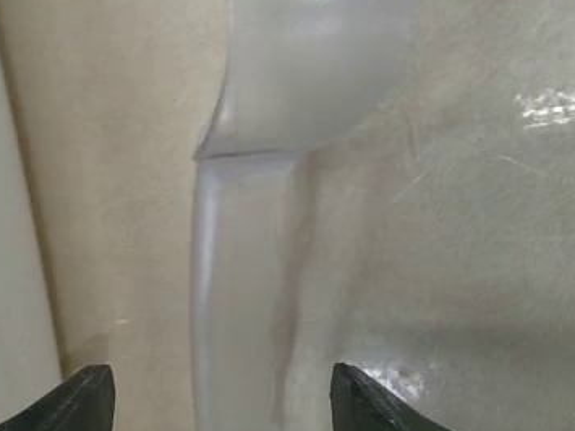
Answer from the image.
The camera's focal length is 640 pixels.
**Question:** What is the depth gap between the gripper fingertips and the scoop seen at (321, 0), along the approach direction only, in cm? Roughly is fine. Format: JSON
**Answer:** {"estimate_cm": 9}

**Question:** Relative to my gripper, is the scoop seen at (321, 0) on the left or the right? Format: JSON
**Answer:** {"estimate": "right"}

